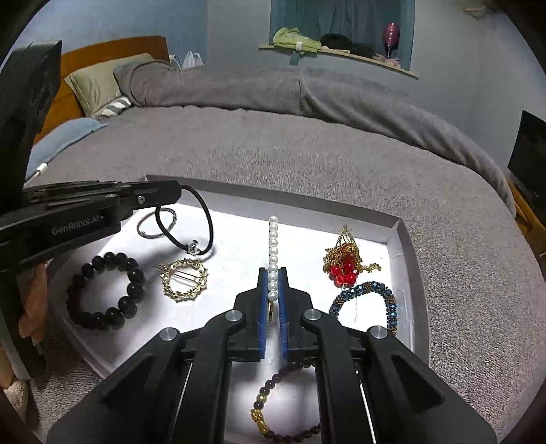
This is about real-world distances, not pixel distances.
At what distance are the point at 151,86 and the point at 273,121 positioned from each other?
802mm

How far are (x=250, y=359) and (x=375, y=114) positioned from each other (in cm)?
62.2

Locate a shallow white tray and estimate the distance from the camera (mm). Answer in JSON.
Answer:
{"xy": [406, 246], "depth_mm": 150}

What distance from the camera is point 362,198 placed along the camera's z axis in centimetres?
25.6

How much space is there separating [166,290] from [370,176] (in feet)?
1.04

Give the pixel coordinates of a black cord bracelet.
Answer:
(191, 236)

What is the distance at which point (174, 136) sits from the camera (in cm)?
43.4

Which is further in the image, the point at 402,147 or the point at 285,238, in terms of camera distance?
the point at 402,147

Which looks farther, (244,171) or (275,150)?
(275,150)

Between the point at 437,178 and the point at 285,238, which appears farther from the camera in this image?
the point at 437,178

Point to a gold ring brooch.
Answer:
(184, 280)

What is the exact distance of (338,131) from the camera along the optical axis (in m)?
0.46

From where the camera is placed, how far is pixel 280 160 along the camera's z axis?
1.065ft

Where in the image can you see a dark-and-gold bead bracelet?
(270, 410)

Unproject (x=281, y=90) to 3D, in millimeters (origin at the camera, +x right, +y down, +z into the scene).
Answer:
(34, -416, 563)

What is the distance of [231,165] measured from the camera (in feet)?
1.01

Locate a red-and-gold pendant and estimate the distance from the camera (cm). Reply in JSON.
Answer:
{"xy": [345, 263], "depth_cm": 16.0}

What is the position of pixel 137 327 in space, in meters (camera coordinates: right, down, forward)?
(-0.101, 0.078, 0.122)

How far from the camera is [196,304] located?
143 mm

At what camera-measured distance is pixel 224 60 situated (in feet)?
5.83

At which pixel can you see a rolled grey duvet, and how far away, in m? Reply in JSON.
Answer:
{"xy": [307, 92], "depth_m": 0.523}

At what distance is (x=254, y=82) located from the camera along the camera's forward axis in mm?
606

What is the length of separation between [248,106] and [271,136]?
0.915 ft
